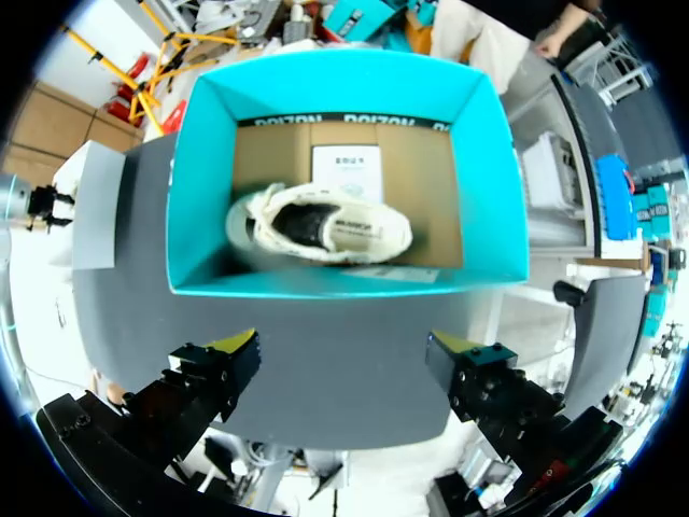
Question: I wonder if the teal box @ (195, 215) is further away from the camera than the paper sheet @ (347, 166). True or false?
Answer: false

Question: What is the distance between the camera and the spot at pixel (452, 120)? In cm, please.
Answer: It's roughly 30.9 centimetres from the lens.

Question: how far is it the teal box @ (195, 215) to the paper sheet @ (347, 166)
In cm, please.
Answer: Straight line: 23.7 centimetres.

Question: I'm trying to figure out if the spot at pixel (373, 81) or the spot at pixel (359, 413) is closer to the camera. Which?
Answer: The nearer one is the spot at pixel (373, 81).

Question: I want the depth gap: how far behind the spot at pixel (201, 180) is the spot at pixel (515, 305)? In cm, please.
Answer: 10.7 centimetres farther.

